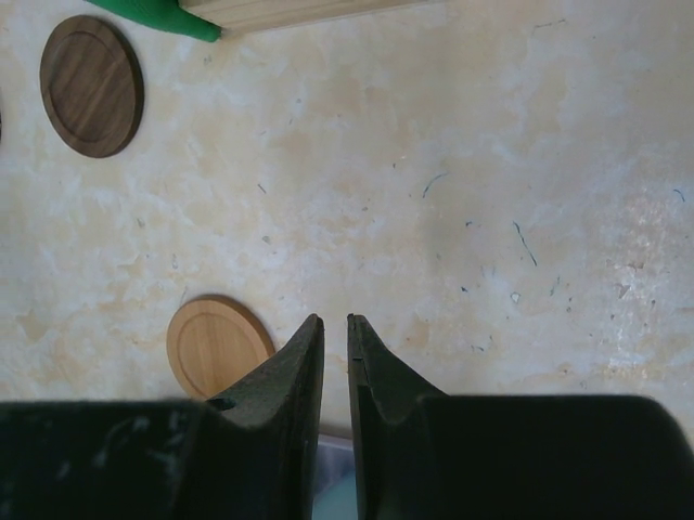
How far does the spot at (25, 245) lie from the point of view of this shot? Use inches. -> 14 inches
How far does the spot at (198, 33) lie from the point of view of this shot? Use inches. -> 9 inches
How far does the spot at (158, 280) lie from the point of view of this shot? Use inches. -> 12 inches
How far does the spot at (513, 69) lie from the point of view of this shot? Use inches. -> 8 inches
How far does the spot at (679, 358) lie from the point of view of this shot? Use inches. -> 8 inches
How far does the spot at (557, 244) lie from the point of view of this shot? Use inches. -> 8 inches
